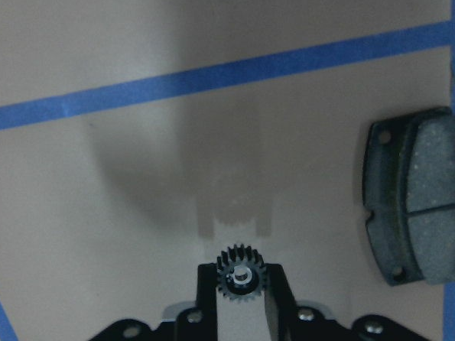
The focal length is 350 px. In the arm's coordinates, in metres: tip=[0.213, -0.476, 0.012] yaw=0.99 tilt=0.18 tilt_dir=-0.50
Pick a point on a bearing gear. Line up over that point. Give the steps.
Bearing gear: pixel (241, 277)
Spot straight below the gripper: (239, 286)
Gap right in the image ≈ 0.000 m
Gap up in the image ≈ 0.011 m
Image right, in the arm's axes = (cos(yaw), sin(yaw)) = (cos(0.99), sin(0.99)) = (0.549, 0.836)
Image up, in the arm's axes = (-sin(yaw), cos(yaw)) = (-0.836, 0.549)
Move = gap right × image right + gap up × image up = 0.000 × (0.549, 0.836) + 0.011 × (-0.836, 0.549) = (-0.009, 0.006) m
Target = tip + move = (0.213, -0.476) + (-0.009, 0.006) = (0.204, -0.470) m
Distance to move = √((-0.009)² + 0.006²) = 0.011 m
Already lined up (within 0.02 m)? 0.011 < 0.02, so yes
